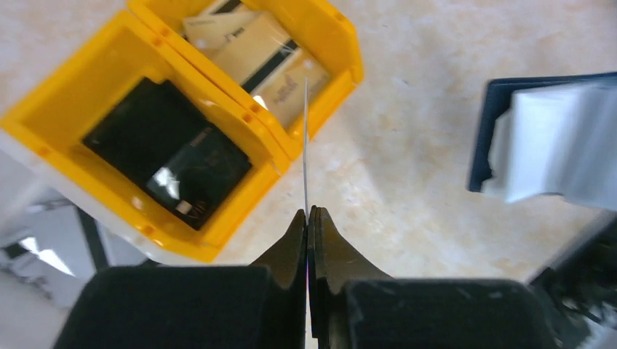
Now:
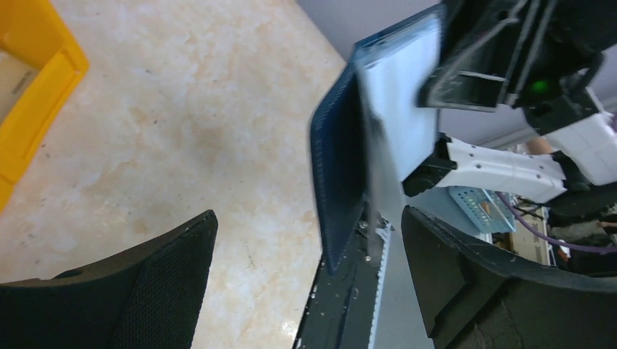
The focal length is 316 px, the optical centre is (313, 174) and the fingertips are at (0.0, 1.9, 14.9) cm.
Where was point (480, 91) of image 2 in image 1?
out of view
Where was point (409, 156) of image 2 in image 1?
out of view
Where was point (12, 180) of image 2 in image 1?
[291, 158]
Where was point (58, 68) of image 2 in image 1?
[343, 82]
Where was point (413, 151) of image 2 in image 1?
out of view
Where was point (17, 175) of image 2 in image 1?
[295, 158]
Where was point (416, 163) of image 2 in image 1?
out of view
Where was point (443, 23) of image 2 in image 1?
out of view
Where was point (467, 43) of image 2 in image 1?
out of view
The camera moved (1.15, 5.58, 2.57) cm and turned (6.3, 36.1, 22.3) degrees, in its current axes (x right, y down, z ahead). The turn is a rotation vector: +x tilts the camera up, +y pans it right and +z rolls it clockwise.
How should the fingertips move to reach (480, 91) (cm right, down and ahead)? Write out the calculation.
Match in image 1: out of view, so can't triangulate
Depth ≈ 23.2 cm
Right of the camera = (x - centre x) × depth / focal length = (480 - 313) × 23.2 / 316 = 12.3 cm
Down from the camera = (y - centre y) × depth / focal length = (91 - 174) × 23.2 / 316 = -6.1 cm
Offset = (right, down, depth) - fingertips = (12.3, -6.1, 23.2) - (0.0, 1.9, 14.9) = (12.3, -8.0, 8.3) cm
Would the fingertips close on that exact spot? no
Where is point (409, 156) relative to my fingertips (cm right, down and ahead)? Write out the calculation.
Match in image 1: out of view, so can't triangulate
Depth ≈ 21.7 cm
Right of the camera = (x - centre x) × depth / focal length = (409 - 313) × 21.7 / 316 = 6.6 cm
Down from the camera = (y - centre y) × depth / focal length = (156 - 174) × 21.7 / 316 = -1.2 cm
Offset = (right, down, depth) - fingertips = (6.6, -1.2, 21.7) - (0.0, 1.9, 14.9) = (6.6, -3.1, 6.8) cm
Would the fingertips close on that exact spot? no
